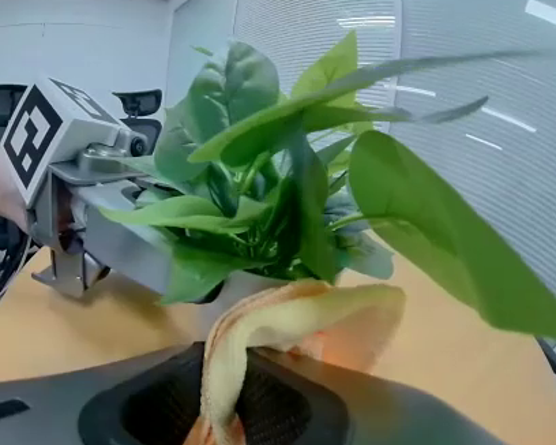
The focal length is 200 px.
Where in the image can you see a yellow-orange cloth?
(230, 356)

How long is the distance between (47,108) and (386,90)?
1093mm

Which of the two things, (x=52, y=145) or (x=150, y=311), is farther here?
(x=150, y=311)

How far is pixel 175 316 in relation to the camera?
16.6 centimetres

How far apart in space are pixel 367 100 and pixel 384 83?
107mm

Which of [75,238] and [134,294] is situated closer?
[75,238]

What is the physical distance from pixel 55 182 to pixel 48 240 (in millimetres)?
42

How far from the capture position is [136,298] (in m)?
0.167

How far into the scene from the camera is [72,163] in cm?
8.9

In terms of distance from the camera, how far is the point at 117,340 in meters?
0.122

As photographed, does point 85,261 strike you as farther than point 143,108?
No

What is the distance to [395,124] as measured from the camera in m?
0.838

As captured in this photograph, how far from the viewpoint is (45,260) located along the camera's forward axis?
15.1 cm

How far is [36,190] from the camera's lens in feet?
0.242

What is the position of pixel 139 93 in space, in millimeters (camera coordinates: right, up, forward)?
(-776, 815, 962)

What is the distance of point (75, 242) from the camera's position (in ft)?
0.312

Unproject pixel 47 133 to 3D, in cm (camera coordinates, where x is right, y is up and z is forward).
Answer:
(-13.4, 6.1, 7.1)

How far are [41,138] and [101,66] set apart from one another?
2.662m
